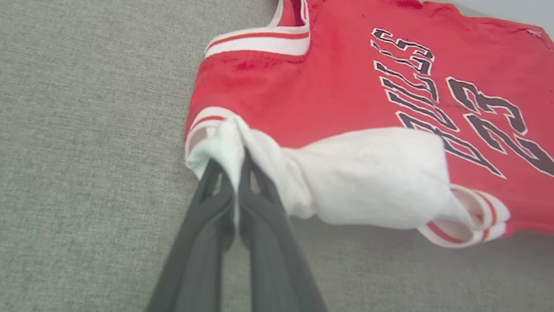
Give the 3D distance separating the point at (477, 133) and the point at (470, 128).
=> 0.7 cm
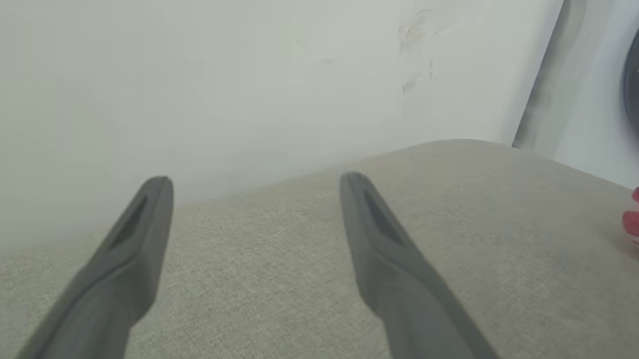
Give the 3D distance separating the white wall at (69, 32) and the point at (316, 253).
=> 29.8 cm
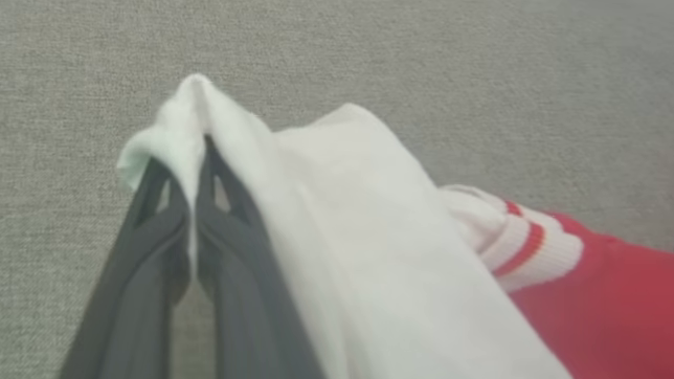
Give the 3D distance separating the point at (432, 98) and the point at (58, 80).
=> 17.8 cm
